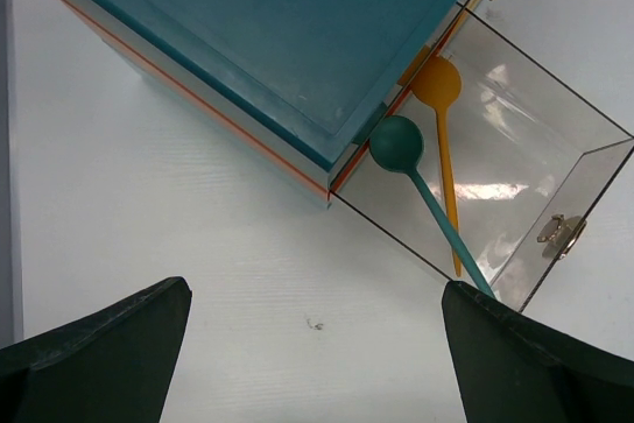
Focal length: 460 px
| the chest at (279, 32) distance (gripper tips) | 5.2 inches. |
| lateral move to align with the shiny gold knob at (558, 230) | Right: 6.8 inches. |
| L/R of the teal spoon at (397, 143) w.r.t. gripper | Right. |
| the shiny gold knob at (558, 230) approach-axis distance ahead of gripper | 5.3 inches. |
